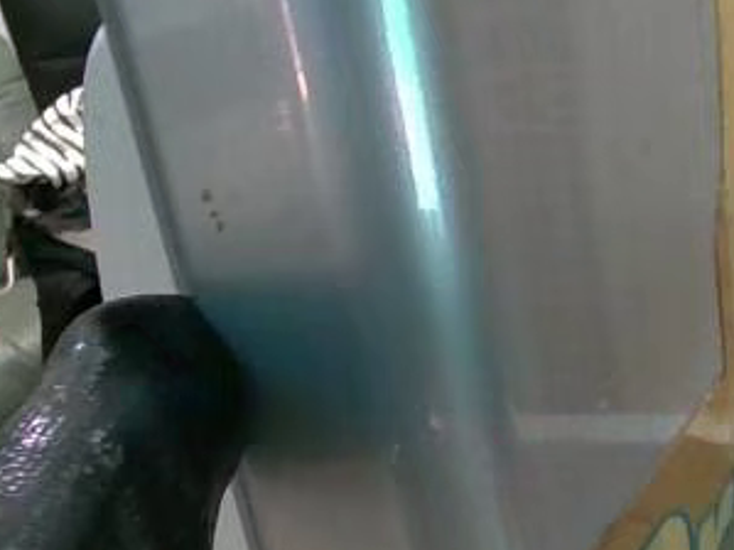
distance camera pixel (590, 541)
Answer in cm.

About 11.4 cm.

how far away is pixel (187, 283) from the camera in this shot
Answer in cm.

About 10.0 cm.

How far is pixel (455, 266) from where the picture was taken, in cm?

About 9.1 cm.

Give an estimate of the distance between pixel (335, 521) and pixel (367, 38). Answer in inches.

About 2.0 in.

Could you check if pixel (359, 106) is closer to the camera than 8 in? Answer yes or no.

Yes.

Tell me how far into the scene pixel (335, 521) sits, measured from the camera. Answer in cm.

About 10.4 cm.

